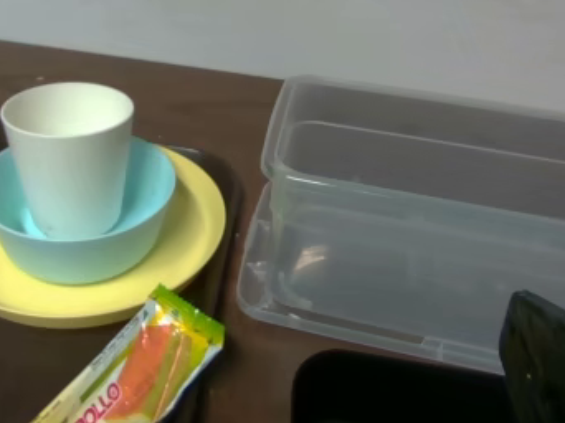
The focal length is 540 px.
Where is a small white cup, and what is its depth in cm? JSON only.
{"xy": [68, 118], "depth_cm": 34.5}
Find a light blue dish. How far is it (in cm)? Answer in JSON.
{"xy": [60, 261], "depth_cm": 29.7}
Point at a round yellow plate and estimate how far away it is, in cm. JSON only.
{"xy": [35, 303], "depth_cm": 30.2}
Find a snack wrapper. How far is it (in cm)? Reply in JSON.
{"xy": [119, 397], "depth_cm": 24.5}
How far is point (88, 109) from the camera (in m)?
0.35
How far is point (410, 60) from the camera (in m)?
0.57
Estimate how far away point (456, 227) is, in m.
0.25
